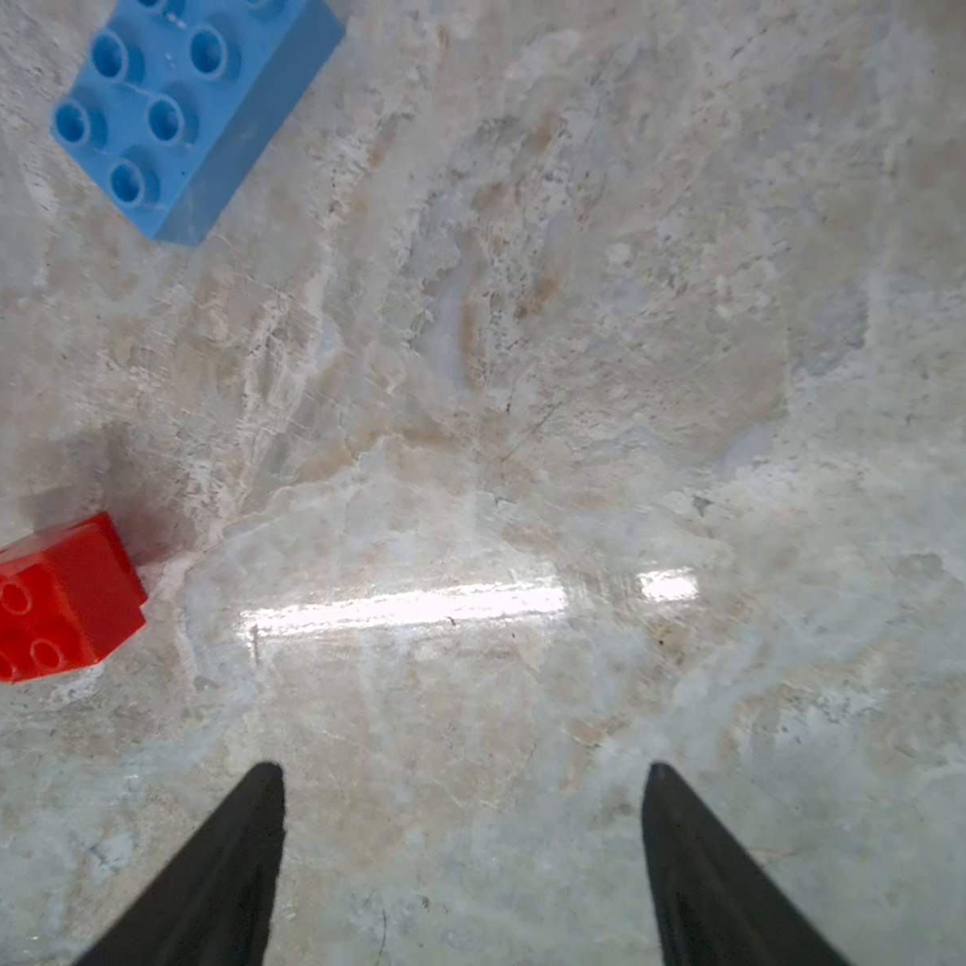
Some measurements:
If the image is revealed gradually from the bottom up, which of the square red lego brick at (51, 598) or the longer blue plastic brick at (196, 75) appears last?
the longer blue plastic brick
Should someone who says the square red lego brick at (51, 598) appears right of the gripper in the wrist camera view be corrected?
yes
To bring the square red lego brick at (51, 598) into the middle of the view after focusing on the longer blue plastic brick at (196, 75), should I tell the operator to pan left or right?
left
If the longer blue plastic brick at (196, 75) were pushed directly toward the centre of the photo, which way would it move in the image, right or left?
right
